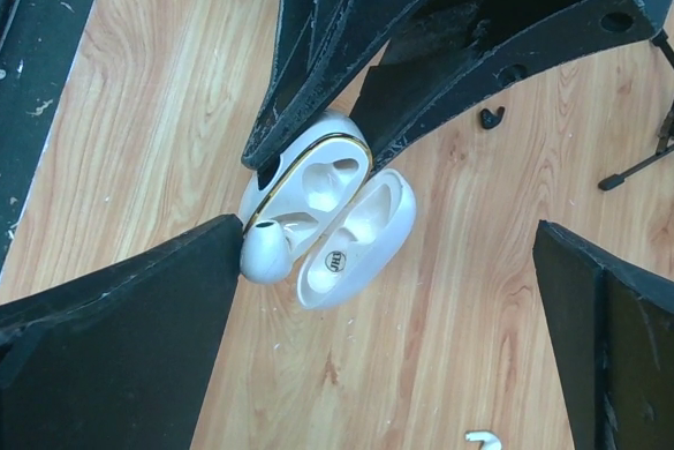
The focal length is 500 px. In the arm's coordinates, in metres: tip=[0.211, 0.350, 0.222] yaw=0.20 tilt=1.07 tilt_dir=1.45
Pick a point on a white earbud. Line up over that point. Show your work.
White earbud: at (266, 264)
Where the gripper would land: (386, 230)
Offset right in the picture ≈ -0.032 m
Offset up in the picture ≈ -0.011 m
Picture right, in the arm's axes = (cos(yaw), sin(yaw)) = (cos(0.20), sin(0.20)) = (0.980, 0.199)
Picture up, in the arm's axes = (-sin(yaw), cos(yaw)) = (-0.199, 0.980)
Move = offset right × picture right + offset up × picture up = -0.032 × (0.980, 0.199) + (-0.011) × (-0.199, 0.980) = (-0.029, -0.017) m
Goal = tip + move = (0.211, 0.350) + (-0.029, -0.017) = (0.182, 0.333) m
Length of the move = √((-0.029)² + (-0.017)²) = 0.034 m
Lined up before moving (within 0.02 m)? 0.034 ≥ 0.02, so no
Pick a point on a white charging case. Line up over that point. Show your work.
White charging case: at (348, 259)
Where the gripper would land: (386, 230)
Offset right in the picture ≈ -0.009 m
Offset up in the picture ≈ -0.009 m
Picture right, in the arm's axes = (cos(yaw), sin(yaw)) = (cos(0.20), sin(0.20)) = (0.980, 0.199)
Picture up, in the arm's axes = (-sin(yaw), cos(yaw)) = (-0.199, 0.980)
Move = offset right × picture right + offset up × picture up = -0.009 × (0.980, 0.199) + (-0.009) × (-0.199, 0.980) = (-0.007, -0.011) m
Goal = tip + move = (0.211, 0.350) + (-0.007, -0.011) = (0.204, 0.339) m
Length of the move = √((-0.007)² + (-0.011)²) = 0.013 m
Lined up before moving (within 0.02 m)? 0.013 < 0.02, so yes
